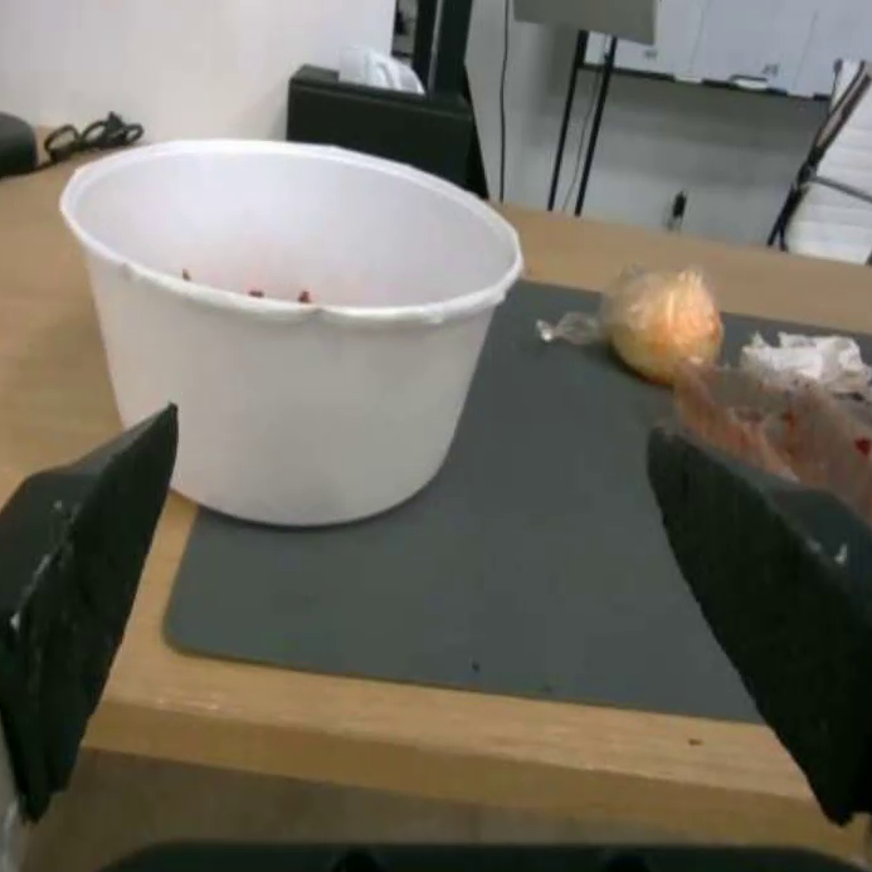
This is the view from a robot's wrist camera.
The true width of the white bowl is 17.5 cm.
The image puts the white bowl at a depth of 25.8 cm.
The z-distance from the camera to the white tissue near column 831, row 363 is 45.9 cm.
